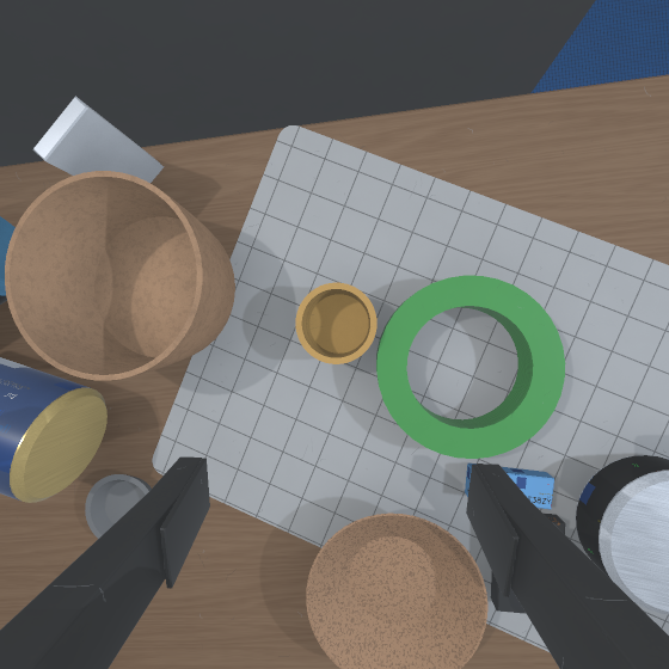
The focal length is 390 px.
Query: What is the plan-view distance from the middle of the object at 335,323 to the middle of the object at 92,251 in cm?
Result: 13.0
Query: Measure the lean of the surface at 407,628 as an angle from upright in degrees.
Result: 50
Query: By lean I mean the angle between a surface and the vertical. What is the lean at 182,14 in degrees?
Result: 0
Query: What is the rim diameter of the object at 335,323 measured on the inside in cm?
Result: 4.2
